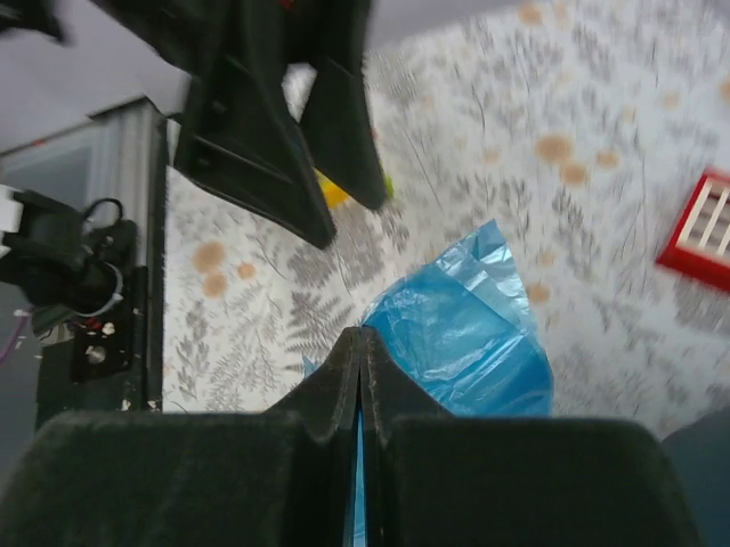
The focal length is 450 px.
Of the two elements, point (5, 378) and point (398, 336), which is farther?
point (5, 378)

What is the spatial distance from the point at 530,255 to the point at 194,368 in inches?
14.10

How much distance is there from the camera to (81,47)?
58.5 centimetres

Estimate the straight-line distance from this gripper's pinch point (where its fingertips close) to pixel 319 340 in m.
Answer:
0.30

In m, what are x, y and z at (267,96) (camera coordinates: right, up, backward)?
(-0.042, 0.078, -0.191)

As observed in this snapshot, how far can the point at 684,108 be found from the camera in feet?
1.56

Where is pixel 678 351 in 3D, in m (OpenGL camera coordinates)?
(0.265, -0.062, -0.376)

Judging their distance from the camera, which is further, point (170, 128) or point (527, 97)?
point (170, 128)

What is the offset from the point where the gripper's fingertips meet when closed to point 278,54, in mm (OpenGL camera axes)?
(-35, 115, -40)

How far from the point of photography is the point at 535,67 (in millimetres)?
544

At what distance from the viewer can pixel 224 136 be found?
0.21 metres

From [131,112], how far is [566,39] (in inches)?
24.25

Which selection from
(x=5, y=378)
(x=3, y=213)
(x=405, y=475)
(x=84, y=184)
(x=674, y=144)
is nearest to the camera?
(x=405, y=475)

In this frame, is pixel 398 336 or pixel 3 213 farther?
pixel 3 213

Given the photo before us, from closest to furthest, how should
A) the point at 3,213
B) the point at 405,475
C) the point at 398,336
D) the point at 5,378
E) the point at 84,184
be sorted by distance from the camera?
the point at 405,475, the point at 398,336, the point at 3,213, the point at 5,378, the point at 84,184

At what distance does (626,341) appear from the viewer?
387 millimetres

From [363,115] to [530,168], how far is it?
289mm

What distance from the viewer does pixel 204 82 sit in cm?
18.9

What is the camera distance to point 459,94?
55.0cm

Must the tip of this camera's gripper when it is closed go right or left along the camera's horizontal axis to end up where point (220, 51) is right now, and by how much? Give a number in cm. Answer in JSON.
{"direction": "left", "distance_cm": 5.9}

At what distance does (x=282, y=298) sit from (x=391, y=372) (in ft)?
1.26

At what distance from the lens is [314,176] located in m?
0.21

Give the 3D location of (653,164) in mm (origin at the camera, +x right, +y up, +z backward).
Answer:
(295, 117, -456)

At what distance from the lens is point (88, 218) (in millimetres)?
577

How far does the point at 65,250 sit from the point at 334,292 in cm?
25.9

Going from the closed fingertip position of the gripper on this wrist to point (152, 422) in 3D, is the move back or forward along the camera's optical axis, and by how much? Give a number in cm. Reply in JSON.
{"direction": "back", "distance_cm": 11.5}

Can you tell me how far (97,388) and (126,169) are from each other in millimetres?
308
